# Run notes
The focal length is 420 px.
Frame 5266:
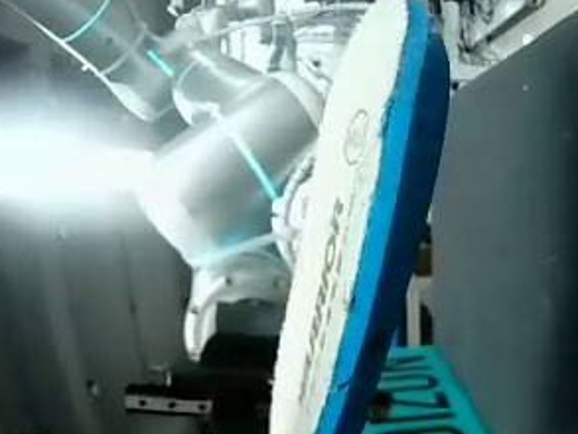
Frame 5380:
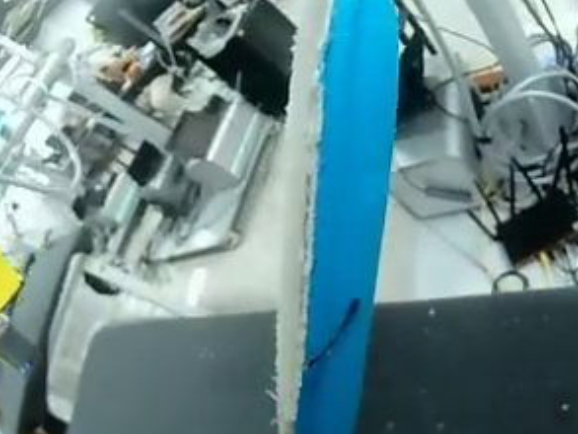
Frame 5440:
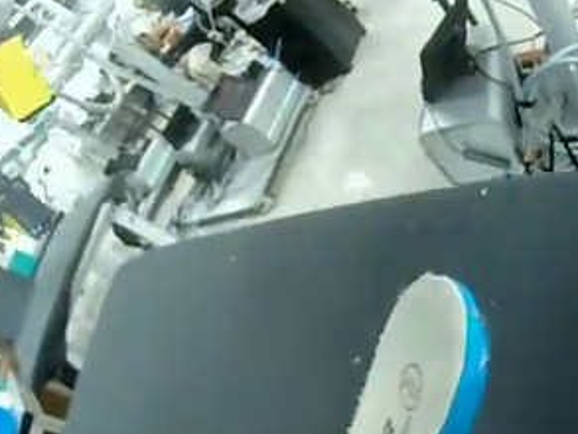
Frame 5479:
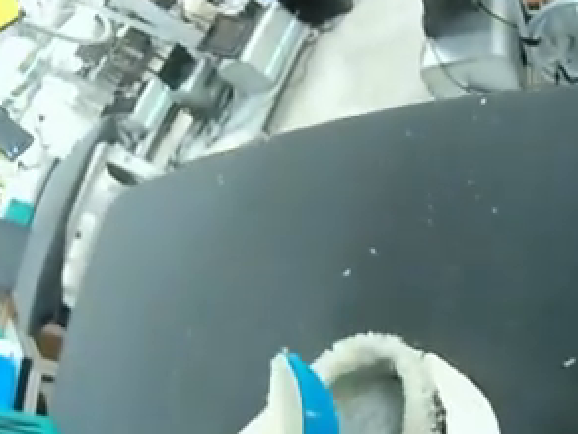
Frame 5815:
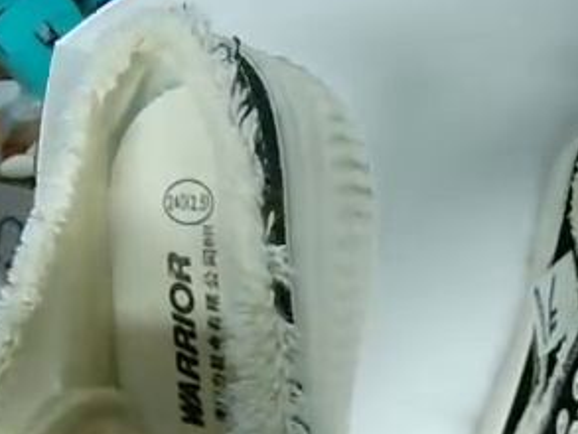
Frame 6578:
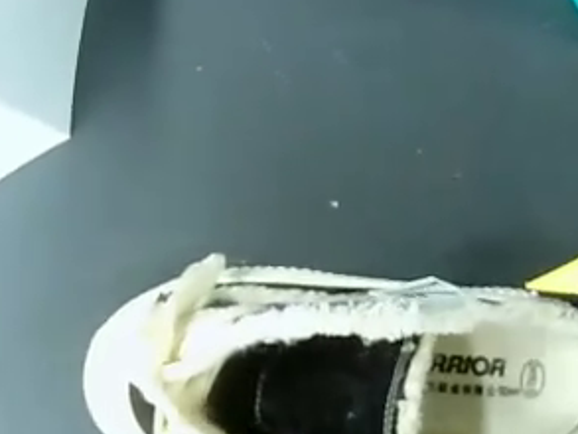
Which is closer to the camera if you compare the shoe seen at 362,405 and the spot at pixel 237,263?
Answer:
shoe seen at 362,405
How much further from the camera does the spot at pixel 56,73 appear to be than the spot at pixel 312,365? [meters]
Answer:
0.13
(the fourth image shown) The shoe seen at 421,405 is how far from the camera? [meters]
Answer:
0.10
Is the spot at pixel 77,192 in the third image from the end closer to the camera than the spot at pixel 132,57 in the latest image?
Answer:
No.
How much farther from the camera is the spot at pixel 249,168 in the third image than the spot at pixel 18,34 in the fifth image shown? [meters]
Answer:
1.03
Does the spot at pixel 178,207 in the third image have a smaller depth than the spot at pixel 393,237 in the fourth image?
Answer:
No.
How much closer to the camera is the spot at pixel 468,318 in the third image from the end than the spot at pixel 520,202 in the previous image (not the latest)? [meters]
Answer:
0.04
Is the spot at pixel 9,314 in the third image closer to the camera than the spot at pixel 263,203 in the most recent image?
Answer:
No.
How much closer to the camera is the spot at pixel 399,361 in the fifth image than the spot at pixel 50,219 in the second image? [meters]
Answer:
3.67
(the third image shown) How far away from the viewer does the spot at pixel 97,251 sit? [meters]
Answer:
1.17
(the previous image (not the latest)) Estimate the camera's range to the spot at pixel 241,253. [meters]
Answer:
0.07
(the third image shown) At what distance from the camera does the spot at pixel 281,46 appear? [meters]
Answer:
2.04
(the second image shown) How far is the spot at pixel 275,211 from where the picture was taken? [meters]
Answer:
1.81
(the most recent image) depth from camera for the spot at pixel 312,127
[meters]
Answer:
0.24
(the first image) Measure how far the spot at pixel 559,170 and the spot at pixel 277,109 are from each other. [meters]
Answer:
0.22
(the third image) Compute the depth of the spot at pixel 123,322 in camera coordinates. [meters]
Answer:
0.51
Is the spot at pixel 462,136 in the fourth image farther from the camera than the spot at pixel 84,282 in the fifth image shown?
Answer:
Yes.
